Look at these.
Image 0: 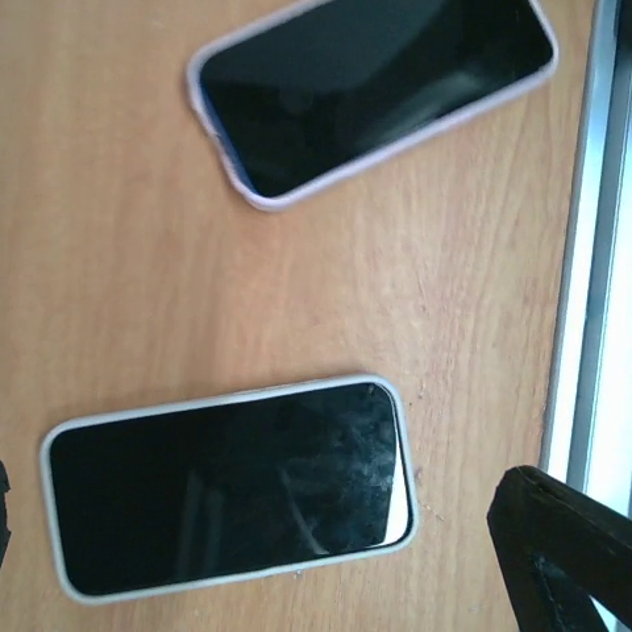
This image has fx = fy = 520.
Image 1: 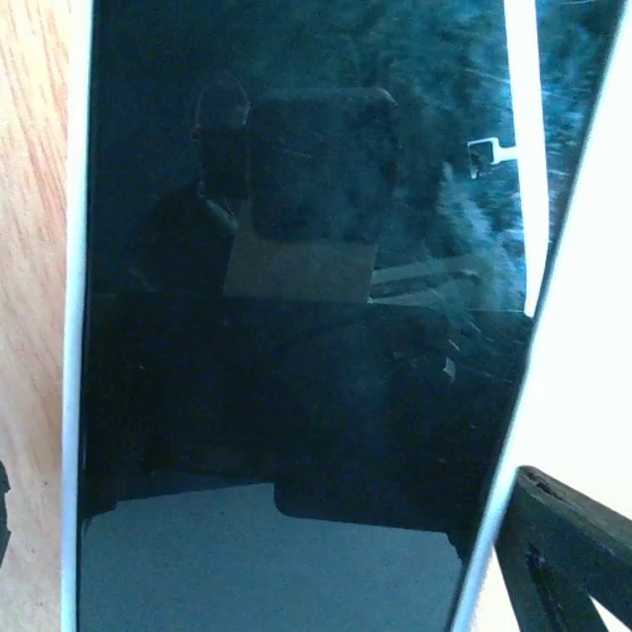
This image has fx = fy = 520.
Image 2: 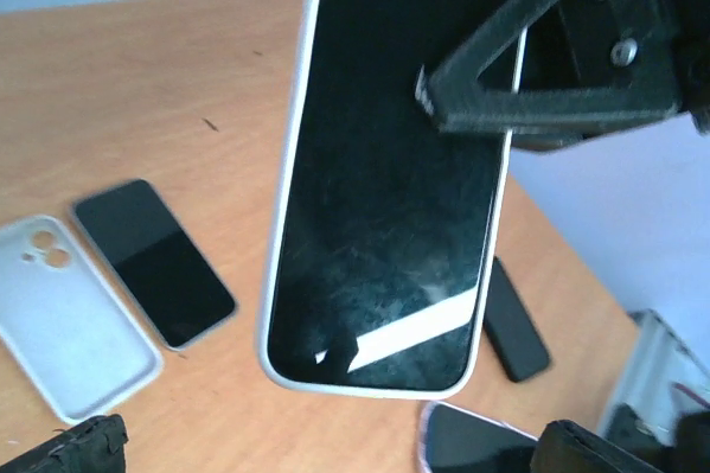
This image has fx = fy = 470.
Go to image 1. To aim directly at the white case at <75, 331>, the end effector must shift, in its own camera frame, up.
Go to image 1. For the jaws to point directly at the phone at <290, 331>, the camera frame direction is up.
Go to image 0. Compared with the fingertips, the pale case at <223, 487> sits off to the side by 1.2 centimeters left.
